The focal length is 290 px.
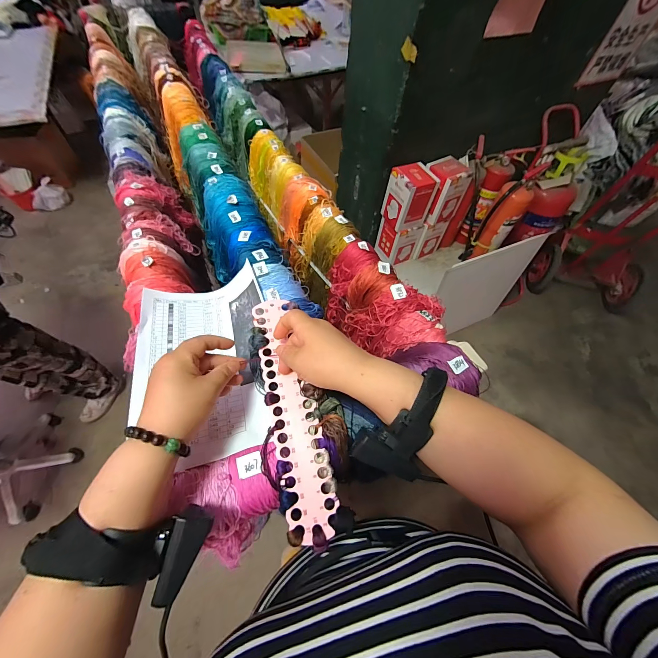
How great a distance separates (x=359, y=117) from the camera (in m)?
1.244

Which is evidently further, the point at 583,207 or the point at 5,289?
the point at 583,207

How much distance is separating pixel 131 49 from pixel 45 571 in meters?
1.924

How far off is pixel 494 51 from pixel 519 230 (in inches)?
32.31

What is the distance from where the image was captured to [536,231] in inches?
60.59

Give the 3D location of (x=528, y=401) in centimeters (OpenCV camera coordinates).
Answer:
(105.6, 38.2, 153.0)

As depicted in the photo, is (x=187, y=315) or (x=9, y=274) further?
(x=9, y=274)

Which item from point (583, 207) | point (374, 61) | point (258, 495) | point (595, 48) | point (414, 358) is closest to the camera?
point (258, 495)

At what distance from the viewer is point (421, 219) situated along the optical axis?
130.0 centimetres

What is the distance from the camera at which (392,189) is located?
1.231 meters

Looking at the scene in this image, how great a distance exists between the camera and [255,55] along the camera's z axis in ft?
6.516

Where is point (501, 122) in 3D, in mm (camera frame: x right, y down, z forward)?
(742, -887, 1241)

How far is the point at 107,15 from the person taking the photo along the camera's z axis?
127.1cm

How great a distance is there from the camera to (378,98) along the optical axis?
3.576ft

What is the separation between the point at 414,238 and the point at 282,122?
5.857ft

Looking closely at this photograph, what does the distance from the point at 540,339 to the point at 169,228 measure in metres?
1.908

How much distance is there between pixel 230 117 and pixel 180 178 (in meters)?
0.291

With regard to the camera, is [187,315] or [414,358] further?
[187,315]

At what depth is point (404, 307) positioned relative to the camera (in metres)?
0.500

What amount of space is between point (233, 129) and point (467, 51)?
843mm

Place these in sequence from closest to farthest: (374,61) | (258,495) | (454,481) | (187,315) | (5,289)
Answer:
(454,481)
(258,495)
(187,315)
(374,61)
(5,289)

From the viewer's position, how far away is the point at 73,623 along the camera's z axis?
0.676 feet

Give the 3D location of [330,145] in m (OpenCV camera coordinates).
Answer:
(0.009, -0.992, 1.565)
